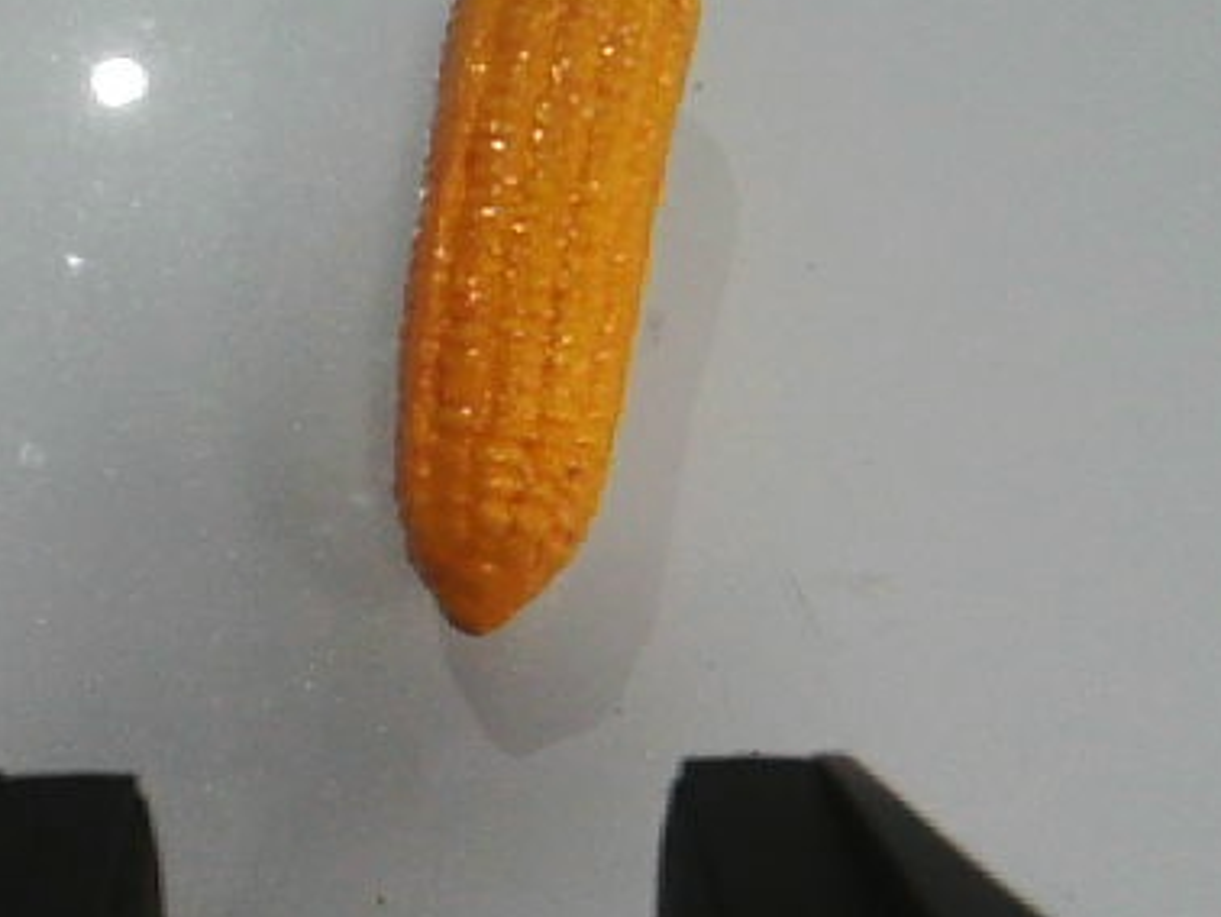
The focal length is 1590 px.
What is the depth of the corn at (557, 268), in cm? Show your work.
Actual size ≈ 4.0 cm
Endpoints: (416, 241), (642, 285)
Apparent size = √((642 - 416)² + (285 - 241)²) = 230 px
Distance from the camera = focal length × actual size / apparent size = 1590 × 4.0 / 230 = 27.7 cm
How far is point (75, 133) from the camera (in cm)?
32.9
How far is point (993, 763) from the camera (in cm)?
28.2
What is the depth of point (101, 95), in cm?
33.2
